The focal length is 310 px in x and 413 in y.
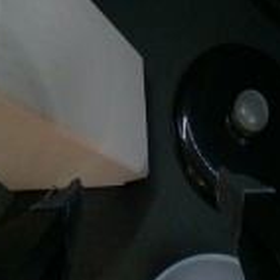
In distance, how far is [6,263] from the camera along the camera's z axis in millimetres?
80

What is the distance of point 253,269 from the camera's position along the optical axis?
0.380ft

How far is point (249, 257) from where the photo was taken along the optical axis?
11.9cm

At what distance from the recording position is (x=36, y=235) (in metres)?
0.09
